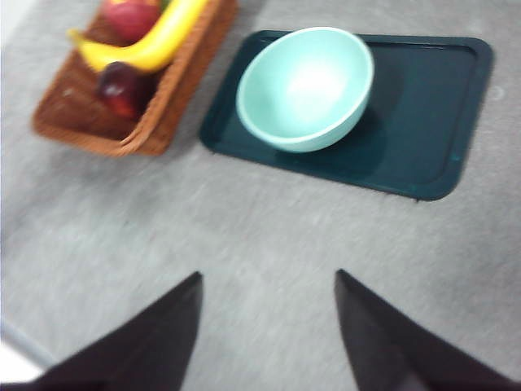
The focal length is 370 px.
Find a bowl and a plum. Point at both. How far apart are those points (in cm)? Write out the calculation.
Bowl: at (306, 85), depth ~ 37.4 cm
Plum: at (122, 89), depth ~ 39.9 cm
Offset in the image plane ~ 19.7 cm
Depth offset = 39.9 - 37.4 = 2.5 cm
Total distance = sqrt(offset in the image plane**2 + depth offset**2) = sqrt(19.7**2 + 2.5**2) = 19.9 cm
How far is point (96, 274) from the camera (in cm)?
39.7
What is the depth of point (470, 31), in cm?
34.6
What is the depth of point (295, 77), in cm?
37.3
